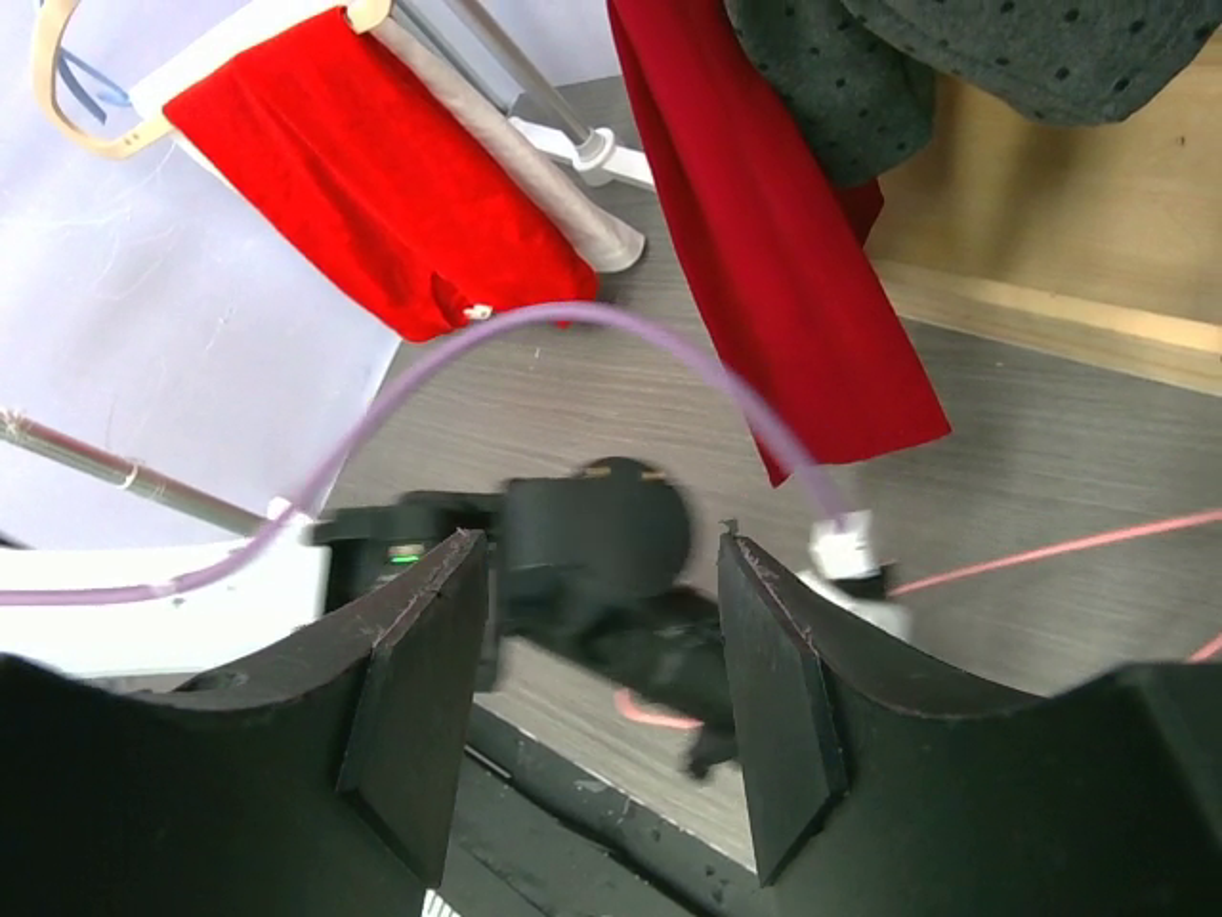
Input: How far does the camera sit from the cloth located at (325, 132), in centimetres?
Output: ~57.0 cm
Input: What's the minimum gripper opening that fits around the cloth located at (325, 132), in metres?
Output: ~0.280 m
